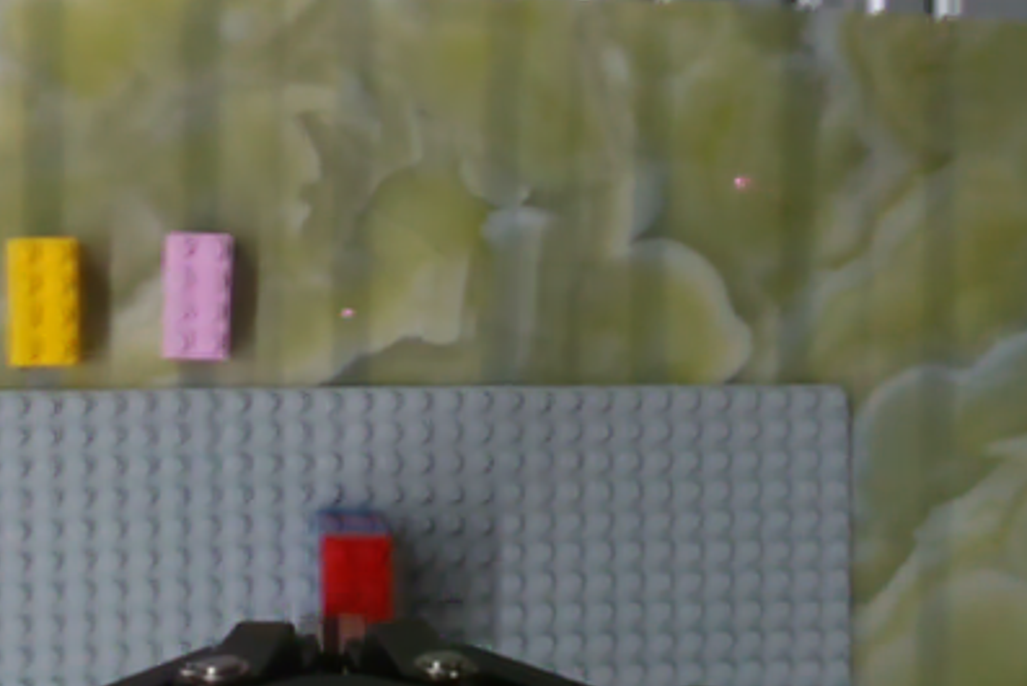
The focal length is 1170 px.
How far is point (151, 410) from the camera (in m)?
0.30
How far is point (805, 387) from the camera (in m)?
0.31
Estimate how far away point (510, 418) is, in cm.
30.5
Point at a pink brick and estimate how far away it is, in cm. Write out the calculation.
Pixel: (195, 249)
Edges: (197, 234), (197, 358)
Apparent span = 358 - 234 = 124 px
Real span ≈ 3.1 cm
Depth = focal length · real span / apparent span = 1170 · 3.1 / 124 = 29.2 cm
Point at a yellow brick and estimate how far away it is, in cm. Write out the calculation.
Pixel: (45, 275)
Edges: (43, 239), (43, 366)
Apparent span = 366 - 239 = 127 px
Real span ≈ 3.1 cm
Depth = focal length · real span / apparent span = 1170 · 3.1 / 127 = 28.6 cm
